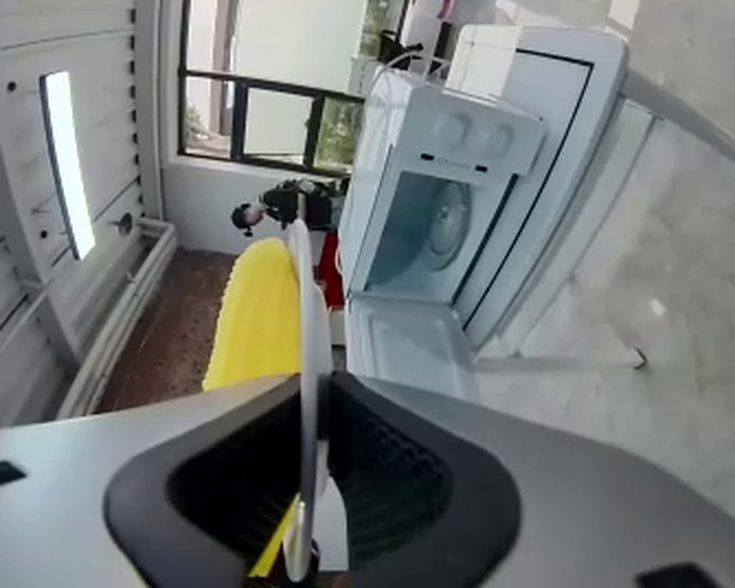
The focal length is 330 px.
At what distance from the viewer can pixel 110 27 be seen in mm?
1608

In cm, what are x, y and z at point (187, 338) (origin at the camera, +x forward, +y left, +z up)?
(300.9, 172.8, -49.6)

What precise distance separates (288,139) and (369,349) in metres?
3.349

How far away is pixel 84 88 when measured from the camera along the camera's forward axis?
5.323 feet

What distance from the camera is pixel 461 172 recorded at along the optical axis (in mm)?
532

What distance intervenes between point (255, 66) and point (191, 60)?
2.281 feet

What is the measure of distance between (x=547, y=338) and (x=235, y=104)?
11.216ft

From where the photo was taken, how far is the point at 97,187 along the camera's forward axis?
2238 millimetres

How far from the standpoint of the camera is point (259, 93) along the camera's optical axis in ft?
9.471

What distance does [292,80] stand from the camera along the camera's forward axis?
2.853 meters

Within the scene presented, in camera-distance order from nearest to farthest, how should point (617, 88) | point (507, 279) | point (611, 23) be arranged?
point (617, 88) → point (507, 279) → point (611, 23)

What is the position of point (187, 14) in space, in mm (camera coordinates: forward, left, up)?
(2197, 1737, 2666)

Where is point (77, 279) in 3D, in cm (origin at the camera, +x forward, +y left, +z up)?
(225.5, 245.5, 0.1)

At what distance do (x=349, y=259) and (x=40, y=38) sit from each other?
2.355m

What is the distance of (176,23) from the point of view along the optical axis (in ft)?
7.033

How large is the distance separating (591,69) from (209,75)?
351.7cm

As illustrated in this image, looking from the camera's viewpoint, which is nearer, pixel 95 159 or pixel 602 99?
pixel 602 99

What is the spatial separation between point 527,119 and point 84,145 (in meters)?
2.976

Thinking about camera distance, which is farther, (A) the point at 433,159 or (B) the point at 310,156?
(B) the point at 310,156

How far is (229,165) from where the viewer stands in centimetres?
324.8

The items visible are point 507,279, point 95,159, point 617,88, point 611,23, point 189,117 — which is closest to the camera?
point 617,88

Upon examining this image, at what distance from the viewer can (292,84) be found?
2.852 meters

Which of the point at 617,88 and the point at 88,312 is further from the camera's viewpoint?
the point at 88,312
